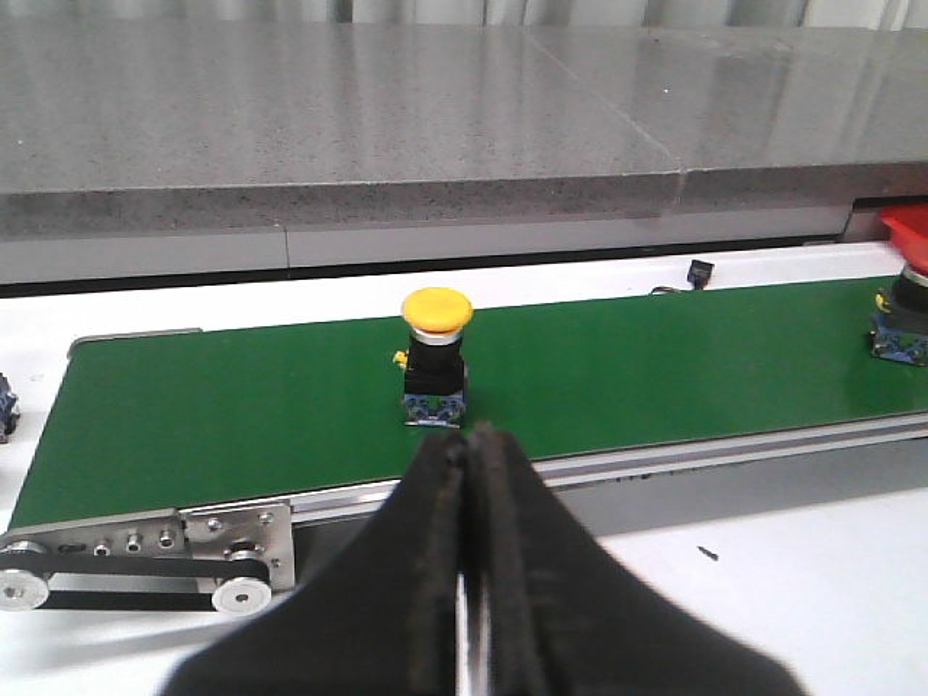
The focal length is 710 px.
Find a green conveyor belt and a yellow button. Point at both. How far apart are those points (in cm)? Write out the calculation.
Green conveyor belt: pixel (166, 421), depth ≈ 39.5 cm
Yellow button: pixel (437, 311), depth ≈ 37.5 cm
Offset across the image ≈ 16.2 cm
Depth offset = 39.5 - 37.5 = 2.0 cm
Distance = sqrt(offset across the image^2 + depth offset^2) = sqrt(16.2^2 + 2.0^2) = 16.3 cm
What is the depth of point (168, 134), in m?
0.676
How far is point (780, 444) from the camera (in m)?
0.418
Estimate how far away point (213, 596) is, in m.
0.343
